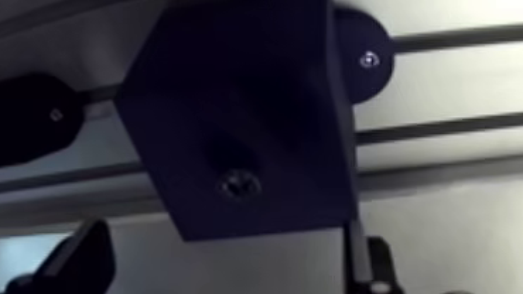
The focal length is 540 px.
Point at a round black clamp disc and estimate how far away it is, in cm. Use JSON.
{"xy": [363, 41], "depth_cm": 22.1}
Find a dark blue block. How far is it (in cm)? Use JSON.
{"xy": [235, 112], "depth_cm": 17.7}
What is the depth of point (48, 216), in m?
0.31
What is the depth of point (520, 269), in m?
0.33
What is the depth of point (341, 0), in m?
0.22
